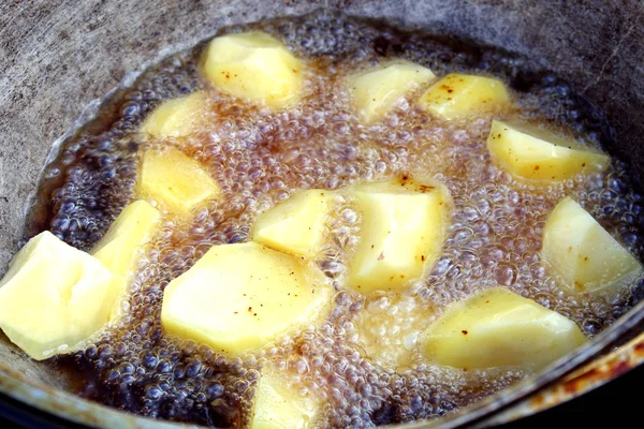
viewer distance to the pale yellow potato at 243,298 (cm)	41
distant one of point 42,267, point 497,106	point 497,106
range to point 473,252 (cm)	44
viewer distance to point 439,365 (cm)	41
